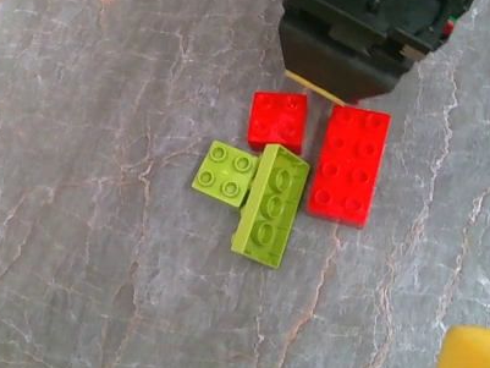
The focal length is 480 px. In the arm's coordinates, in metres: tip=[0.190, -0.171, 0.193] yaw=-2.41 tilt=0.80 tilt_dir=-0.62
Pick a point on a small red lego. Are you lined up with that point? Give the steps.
Small red lego: at (279, 113)
Going straight down, the gripper lands at: (278, 335)
Offset right in the picture ≈ 0.010 m
Offset up in the picture ≈ 0.123 m
Picture right, in the arm's axes = (cos(yaw), sin(yaw)) = (cos(-2.41), sin(-2.41)) = (-0.744, -0.668)
Picture up, in the arm's axes = (-sin(yaw), cos(yaw)) = (0.668, -0.744)
Move = offset right · picture right + offset up · picture up = 0.010 · (-0.744, -0.668) + 0.123 · (0.668, -0.744) = (0.075, -0.098) m
New position = tip + move = (0.190, -0.171) + (0.075, -0.098) = (0.265, -0.269) m
Length of the move = √(0.075² + (-0.098)²) = 0.123 m
Lined up (within 0.02 m)? 0.123 ≥ 0.02, so no
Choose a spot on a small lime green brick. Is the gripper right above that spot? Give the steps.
Small lime green brick: at (268, 213)
Going straight down, the gripper lands at: (278, 335)
Offset right in the picture ≈ -0.001 m
Offset up in the picture ≈ 0.064 m
Picture right, in the arm's axes = (cos(yaw), sin(yaw)) = (cos(-2.41), sin(-2.41)) = (-0.744, -0.668)
Picture up, in the arm's axes = (-sin(yaw), cos(yaw)) = (0.668, -0.744)
Move = offset right · picture right + offset up · picture up = -0.001 · (-0.744, -0.668) + 0.064 · (0.668, -0.744) = (0.043, -0.047) m
New position = tip + move = (0.190, -0.171) + (0.043, -0.047) = (0.233, -0.218) m
Length of the move = √(0.043² + (-0.047)²) = 0.064 m
Lined up (within 0.02 m)? 0.064 ≥ 0.02, so no
